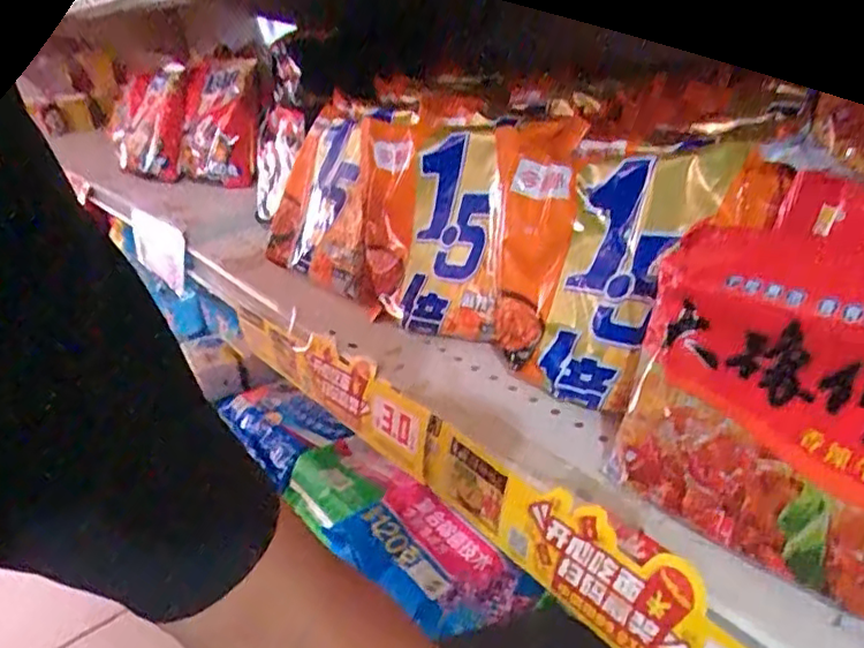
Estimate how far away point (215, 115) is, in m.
0.920
